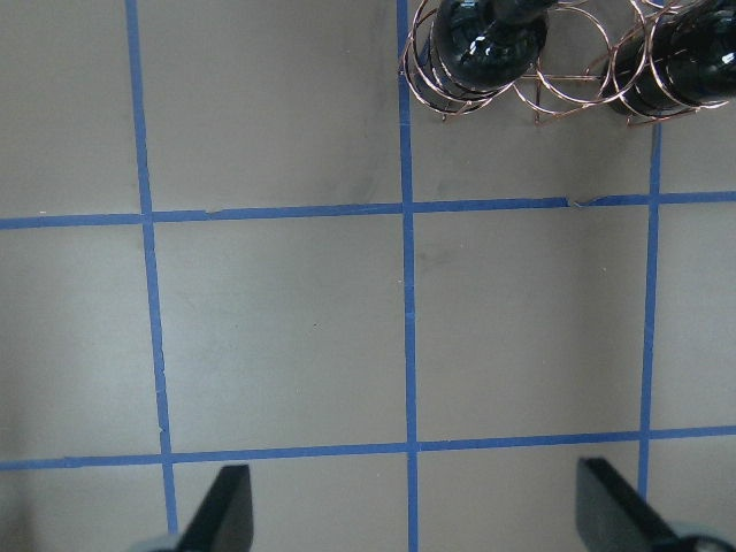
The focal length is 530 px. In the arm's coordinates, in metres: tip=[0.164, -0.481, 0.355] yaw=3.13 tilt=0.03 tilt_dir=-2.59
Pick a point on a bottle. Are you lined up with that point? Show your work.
Bottle: at (694, 46)
Spot straight below the gripper: (376, 307)
Error right in the picture ~ 0.214 m
Error up in the picture ~ 0.192 m
Picture right, in the arm's axes = (cos(yaw), sin(yaw)) = (cos(3.13), sin(3.13)) = (-1.000, 0.012)
Picture up, in the arm's axes = (-sin(yaw), cos(yaw)) = (-0.012, -1.000)
Move = error right * picture right + error up * picture up = 0.214 * (-1.000, 0.012) + 0.192 * (-0.012, -1.000) = (-0.216, -0.189) m
Goal = tip + move = (0.164, -0.481) + (-0.216, -0.189) = (-0.052, -0.670) m
Distance to move = sqrt((-0.216)**2 + (-0.189)**2) = 0.287 m
Lined up (within 0.02 m)? 0.287 >= 0.02, so no
